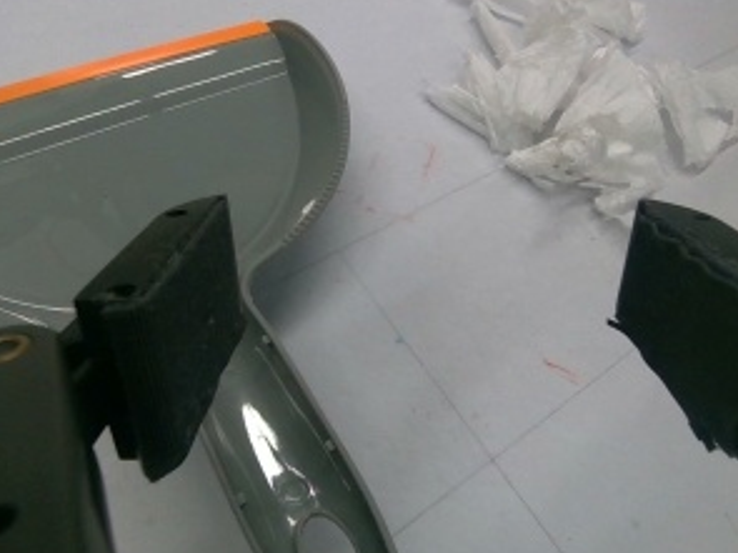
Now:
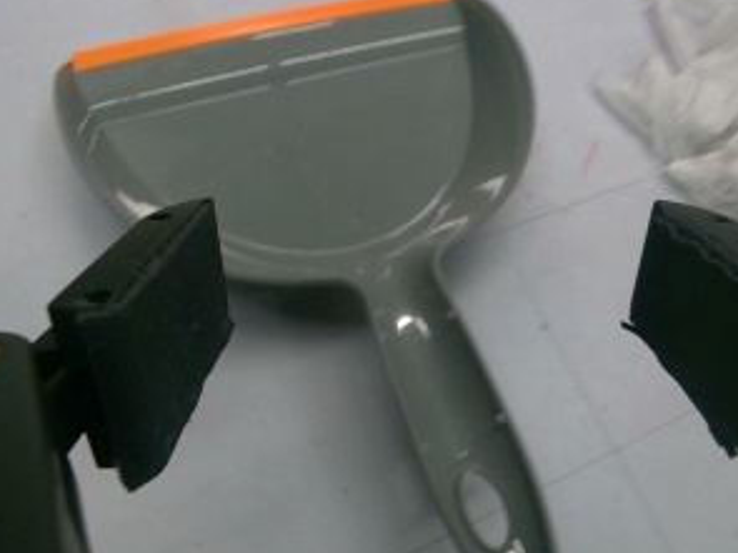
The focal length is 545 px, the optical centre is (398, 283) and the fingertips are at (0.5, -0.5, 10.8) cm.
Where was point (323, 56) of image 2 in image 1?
[137, 102]
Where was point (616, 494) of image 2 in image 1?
[500, 507]
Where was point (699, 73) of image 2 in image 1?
[516, 65]
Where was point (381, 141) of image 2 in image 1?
[203, 177]
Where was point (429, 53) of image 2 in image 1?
[250, 85]
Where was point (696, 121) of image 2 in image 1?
[524, 110]
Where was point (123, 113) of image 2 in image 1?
out of view
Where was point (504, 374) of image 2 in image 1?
[359, 399]
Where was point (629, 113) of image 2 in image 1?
[462, 114]
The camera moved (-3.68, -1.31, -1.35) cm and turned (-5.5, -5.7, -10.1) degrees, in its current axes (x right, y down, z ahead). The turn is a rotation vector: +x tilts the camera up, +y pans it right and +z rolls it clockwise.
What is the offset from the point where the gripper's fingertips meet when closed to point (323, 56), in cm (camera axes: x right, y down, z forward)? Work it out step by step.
In image 1: (137, 102)
Lens distortion: small
Corrected for the turn = (137, 102) rotated by (5.5, 5.7, 10.1) degrees = (231, 11)
Shift in x = 231 - 323 = -92 px
Pixels from centre = 231 - 398 = -167 px
Depth = (focal length * move right - pixels from centre * move ahead) / shift = (545 * (-3.68) - (-167) * (-1.35)) / (-92) = (-2005.6 - 225.45) / (-92) = -2231.05 / (-92) = 24.3 cm
Right of the camera = (x - centre x) * depth / focal length = (323 - 398) * 24.3 / 545 = -3.3 cm
Down from the camera = (y - centre y) * depth / focal length = (56 - 283) * 24.3 / 545 = -10.1 cm
From the fingertips = (right, down, depth) - fingertips = (-3.3, -10.1, 24.3) - (0.5, -0.5, 10.8) = (-3.8, -9.6, 13.5) cm
Between the fingers? no
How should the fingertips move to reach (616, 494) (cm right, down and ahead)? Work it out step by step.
In image 1: (500, 507)
Lens distortion: small
Corrected for the turn = (500, 507) rotated by (5.5, 5.7, 10.1) degrees = (516, 471)
Shift in x = 516 - 616 = -100 px
Pixels from centre = 516 - 398 = 118 px
Depth = (focal length * move right - pixels from centre * move ahead) / shift = (545 * (-3.68) - 118 * (-1.35)) / (-100) = (-2005.6 - (-159.3)) / (-100) = -1846.3 / (-100) = 18.5 cm
Right of the camera = (x - centre x) * depth / focal length = (616 - 398) * 18.5 / 545 = 7.4 cm
Down from the camera = (y - centre y) * depth / focal length = (494 - 283) * 18.5 / 545 = 7.2 cm
From the fingertips = (right, down, depth) - fingertips = (7.4, 7.2, 18.5) - (0.5, -0.5, 10.8) = (6.9, 7.7, 7.7) cm
Between the fingers? no
